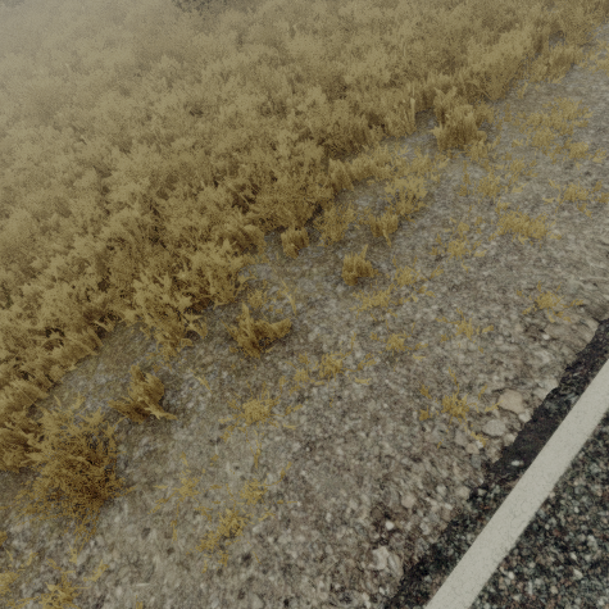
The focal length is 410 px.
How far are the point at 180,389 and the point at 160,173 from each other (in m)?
3.41

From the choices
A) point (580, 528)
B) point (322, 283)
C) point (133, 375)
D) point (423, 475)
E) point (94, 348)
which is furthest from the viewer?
point (94, 348)

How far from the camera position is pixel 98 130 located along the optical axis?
759 centimetres

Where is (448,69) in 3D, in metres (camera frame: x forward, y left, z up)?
(6.32, -2.23, 3.66)

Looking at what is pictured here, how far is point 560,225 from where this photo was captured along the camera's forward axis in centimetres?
412

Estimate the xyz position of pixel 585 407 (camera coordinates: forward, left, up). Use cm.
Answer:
(291, -197, -72)

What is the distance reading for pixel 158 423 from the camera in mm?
3692

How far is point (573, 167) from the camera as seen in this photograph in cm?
458

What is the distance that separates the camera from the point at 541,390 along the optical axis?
3156 millimetres

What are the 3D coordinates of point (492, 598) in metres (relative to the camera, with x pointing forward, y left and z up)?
(2.39, -1.08, -1.68)

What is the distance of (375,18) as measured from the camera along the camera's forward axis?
7.44 m

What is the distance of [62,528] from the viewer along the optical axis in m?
3.30

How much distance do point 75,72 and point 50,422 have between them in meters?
9.95

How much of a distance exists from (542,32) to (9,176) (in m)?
8.53

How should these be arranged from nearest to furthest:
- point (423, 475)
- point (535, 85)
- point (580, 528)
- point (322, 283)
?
1. point (580, 528)
2. point (423, 475)
3. point (322, 283)
4. point (535, 85)

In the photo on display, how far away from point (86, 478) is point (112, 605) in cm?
87

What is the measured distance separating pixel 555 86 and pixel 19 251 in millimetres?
7644

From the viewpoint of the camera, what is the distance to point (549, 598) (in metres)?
2.33

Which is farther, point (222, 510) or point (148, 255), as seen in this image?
point (148, 255)

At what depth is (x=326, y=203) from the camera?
4844mm

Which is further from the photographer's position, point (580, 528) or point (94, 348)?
point (94, 348)

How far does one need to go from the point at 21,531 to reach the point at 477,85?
7068 mm

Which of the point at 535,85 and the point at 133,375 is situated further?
the point at 535,85
